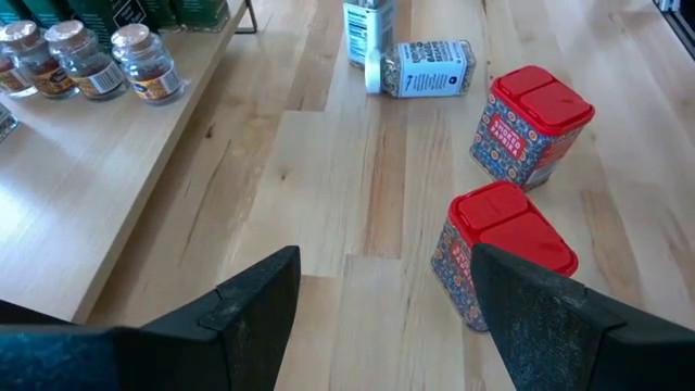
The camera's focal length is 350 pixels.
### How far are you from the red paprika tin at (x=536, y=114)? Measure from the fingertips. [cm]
I'd put it at 20.0 cm.

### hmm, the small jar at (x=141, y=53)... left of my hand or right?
It's left for the small jar at (x=141, y=53).

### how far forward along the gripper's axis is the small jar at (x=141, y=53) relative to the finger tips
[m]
0.211 m or so.

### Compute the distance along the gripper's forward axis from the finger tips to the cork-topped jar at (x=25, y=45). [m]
Approximately 0.223 m.

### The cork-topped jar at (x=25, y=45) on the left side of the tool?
yes

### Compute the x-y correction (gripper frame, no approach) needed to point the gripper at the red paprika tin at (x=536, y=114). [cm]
It's 12.2 cm right and 2.7 cm up in the gripper's frame.

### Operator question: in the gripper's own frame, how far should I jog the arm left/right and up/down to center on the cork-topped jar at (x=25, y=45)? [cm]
In the tool frame, pointing the fingers straight at the cork-topped jar at (x=25, y=45) calls for a shift of 28.4 cm left and 7.7 cm up.

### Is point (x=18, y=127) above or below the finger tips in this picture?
Point (x=18, y=127) appears above the finger tips in the picture.

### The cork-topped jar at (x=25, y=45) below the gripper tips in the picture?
No.

